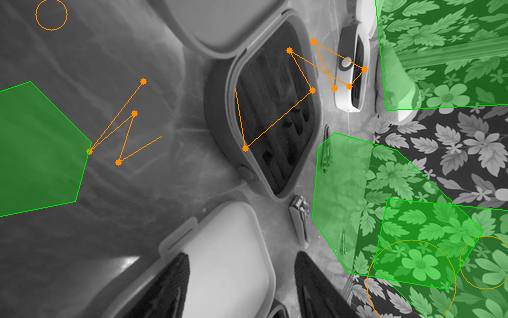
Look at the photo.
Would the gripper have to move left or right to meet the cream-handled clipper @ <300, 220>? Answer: right
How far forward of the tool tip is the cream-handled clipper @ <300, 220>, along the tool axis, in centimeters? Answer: roughly 8.8 centimeters
